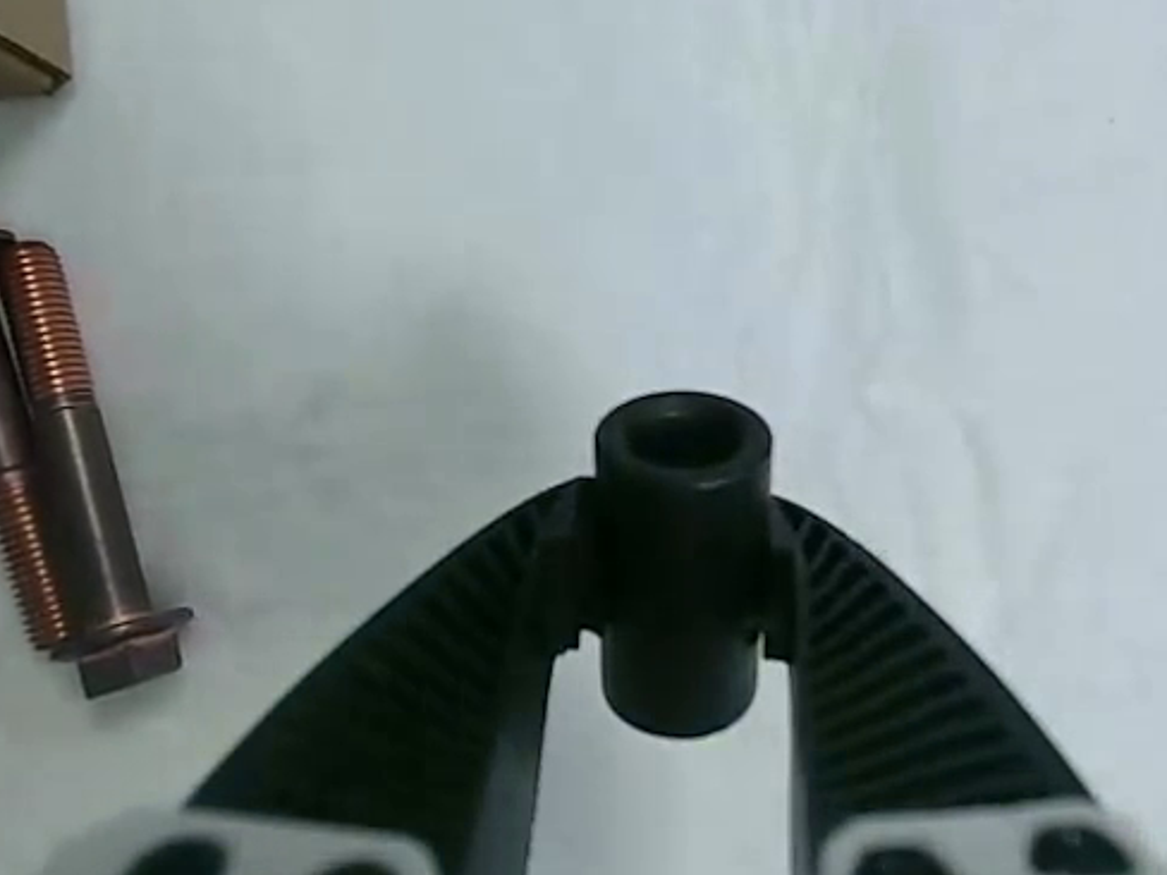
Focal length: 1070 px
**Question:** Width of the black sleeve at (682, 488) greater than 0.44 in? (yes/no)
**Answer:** Yes.

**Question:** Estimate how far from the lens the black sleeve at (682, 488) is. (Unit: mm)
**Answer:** 120 mm.

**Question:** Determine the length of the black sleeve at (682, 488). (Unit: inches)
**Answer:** I'd guess 1.7 in.

